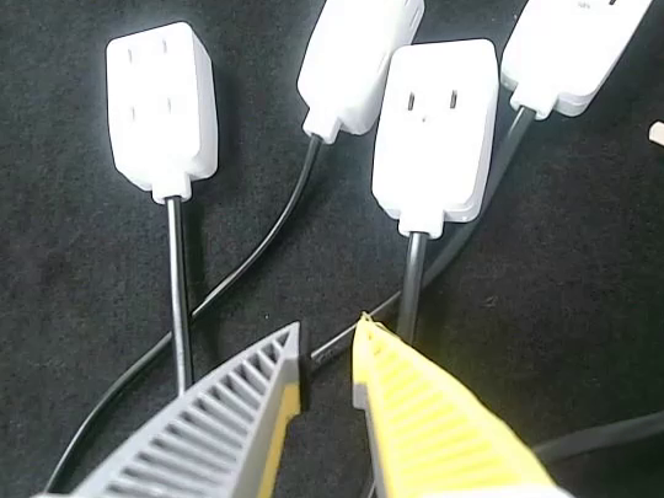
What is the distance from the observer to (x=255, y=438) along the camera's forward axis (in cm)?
9.5

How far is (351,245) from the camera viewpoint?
16.9 centimetres

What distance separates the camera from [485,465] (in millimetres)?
83

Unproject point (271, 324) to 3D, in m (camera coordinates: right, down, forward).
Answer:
(-0.018, 0.022, 0.166)

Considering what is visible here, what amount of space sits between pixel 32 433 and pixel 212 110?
11.3 centimetres

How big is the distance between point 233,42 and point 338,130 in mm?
55

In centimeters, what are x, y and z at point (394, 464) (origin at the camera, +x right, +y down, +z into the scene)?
(1.0, 3.3, 8.7)

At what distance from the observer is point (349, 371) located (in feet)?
0.518

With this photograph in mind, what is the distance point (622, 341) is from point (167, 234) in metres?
0.137

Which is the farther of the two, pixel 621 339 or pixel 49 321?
pixel 49 321

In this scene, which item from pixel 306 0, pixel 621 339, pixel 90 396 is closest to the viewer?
pixel 621 339

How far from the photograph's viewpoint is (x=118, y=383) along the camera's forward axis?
0.539 ft

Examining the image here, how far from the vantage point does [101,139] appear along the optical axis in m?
0.196

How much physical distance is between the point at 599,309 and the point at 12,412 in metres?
0.174

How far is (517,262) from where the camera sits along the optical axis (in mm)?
159

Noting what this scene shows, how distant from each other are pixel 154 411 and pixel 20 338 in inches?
2.08

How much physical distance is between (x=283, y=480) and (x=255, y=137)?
106 millimetres

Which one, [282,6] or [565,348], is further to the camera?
[282,6]

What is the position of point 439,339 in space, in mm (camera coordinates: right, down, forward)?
(30, 25, 156)

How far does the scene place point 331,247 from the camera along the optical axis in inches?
6.69

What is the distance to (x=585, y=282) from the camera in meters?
0.154

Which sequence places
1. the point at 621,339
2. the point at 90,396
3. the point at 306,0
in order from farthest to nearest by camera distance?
1. the point at 306,0
2. the point at 90,396
3. the point at 621,339
